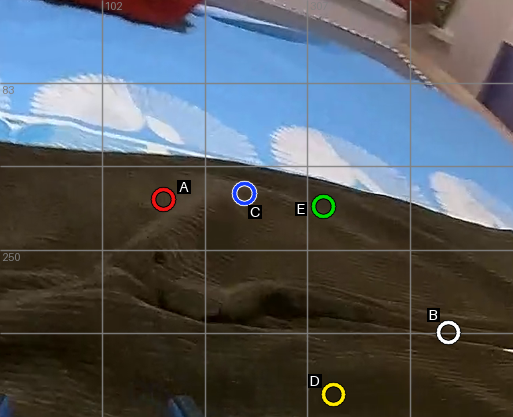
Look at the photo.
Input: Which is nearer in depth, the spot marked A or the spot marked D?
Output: The spot marked D.
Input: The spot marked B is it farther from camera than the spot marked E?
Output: No.
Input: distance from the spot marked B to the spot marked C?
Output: 248 millimeters.
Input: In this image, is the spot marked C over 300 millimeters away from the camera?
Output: Yes.
